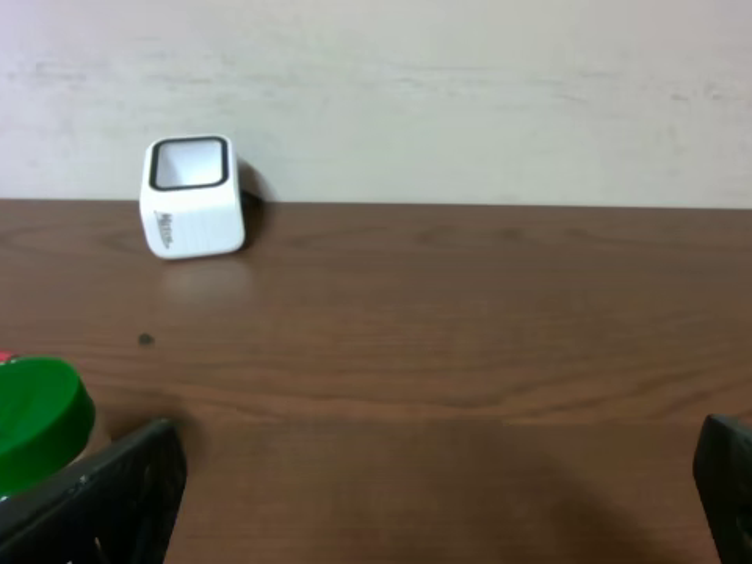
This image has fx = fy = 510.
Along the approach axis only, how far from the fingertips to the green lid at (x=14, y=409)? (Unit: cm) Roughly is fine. Still 10 cm.
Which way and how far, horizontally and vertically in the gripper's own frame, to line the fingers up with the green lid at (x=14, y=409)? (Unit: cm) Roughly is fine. Go 17 cm left and 7 cm down.
